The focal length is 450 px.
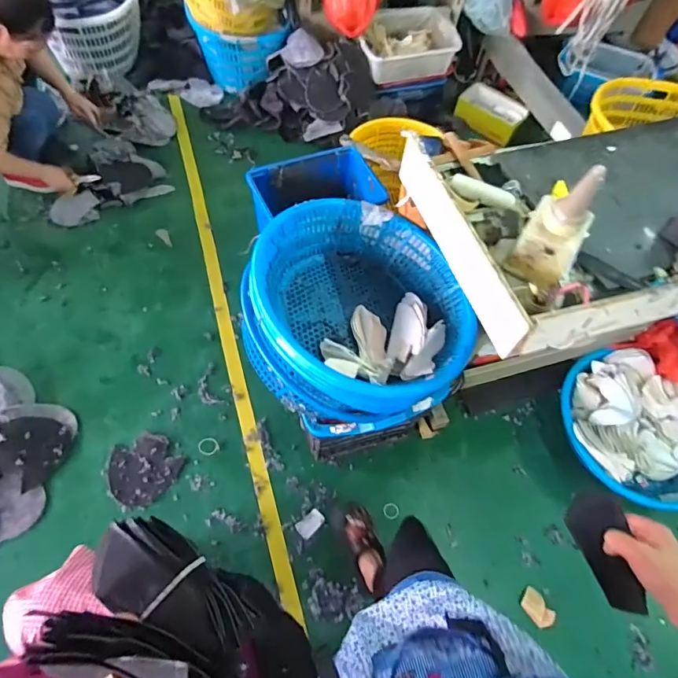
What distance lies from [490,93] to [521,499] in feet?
5.789

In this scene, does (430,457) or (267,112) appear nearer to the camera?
(430,457)

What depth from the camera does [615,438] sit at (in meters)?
1.341

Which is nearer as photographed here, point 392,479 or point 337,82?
point 392,479

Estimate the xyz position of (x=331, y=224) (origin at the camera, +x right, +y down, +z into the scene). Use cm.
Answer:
(-1.9, -28.9, 113.4)

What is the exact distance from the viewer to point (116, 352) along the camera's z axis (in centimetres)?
149.8

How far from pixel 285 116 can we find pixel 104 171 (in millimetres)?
787

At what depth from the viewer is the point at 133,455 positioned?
4.369 ft

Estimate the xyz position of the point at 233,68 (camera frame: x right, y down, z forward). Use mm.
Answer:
(-463, -1187, 1970)

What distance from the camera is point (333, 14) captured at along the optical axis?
1761mm

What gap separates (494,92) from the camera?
6.761 ft

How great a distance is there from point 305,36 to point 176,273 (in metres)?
1.147

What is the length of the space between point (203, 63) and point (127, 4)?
1.189 feet

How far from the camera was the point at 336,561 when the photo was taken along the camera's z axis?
1.250 meters

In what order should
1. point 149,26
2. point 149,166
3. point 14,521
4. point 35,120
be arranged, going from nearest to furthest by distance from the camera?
point 14,521, point 35,120, point 149,166, point 149,26

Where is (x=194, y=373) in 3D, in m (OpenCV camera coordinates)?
(-0.474, 0.112, 1.479)

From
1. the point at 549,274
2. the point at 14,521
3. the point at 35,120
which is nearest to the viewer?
the point at 549,274

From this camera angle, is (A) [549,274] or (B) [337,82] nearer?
(A) [549,274]

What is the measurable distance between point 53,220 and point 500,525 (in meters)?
1.878

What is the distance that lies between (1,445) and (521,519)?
1507 millimetres

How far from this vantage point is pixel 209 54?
198.2 centimetres

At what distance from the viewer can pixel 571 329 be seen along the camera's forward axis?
2.697ft

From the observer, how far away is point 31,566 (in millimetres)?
1210
